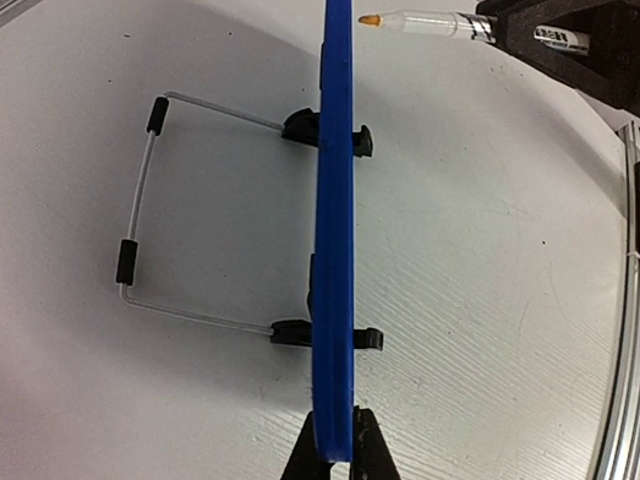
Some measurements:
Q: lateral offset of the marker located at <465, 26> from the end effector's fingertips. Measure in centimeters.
4.3 centimetres right

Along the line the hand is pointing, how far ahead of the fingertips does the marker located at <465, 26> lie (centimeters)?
About 8.9 centimetres

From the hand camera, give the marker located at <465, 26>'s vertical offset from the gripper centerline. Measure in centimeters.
8.9 centimetres up

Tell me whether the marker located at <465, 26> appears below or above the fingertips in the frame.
Above

